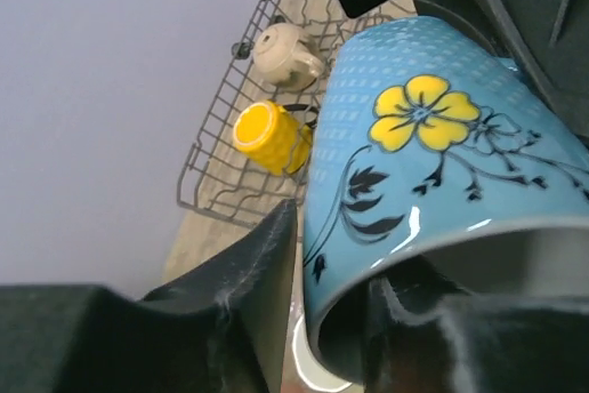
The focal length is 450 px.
teleop here, will the tan mug located at (288, 59) fit between the pads at 10 in open? True or false?
Answer: True.
Tell me the distance from the viewpoint to the blue flowered mug located at (442, 165). Round it.
Answer: 4 in.
Tell me how far into the scene the yellow flower sits, measured from the camera. Round it.
Answer: 4 in.
